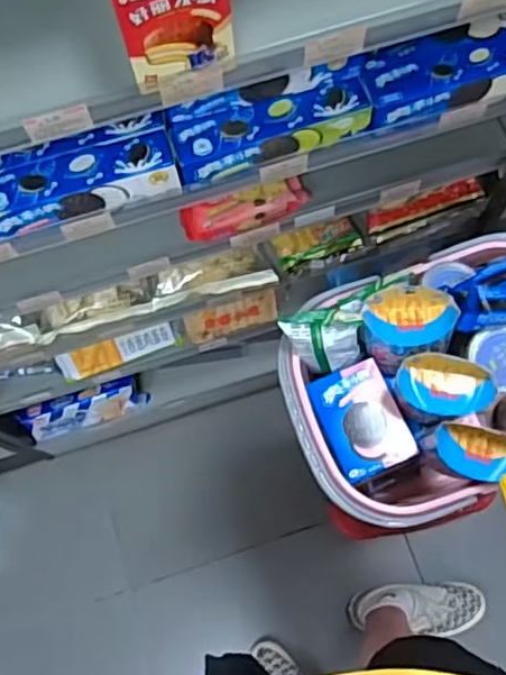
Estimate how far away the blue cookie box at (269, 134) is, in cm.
72.9
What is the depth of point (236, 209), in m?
0.844
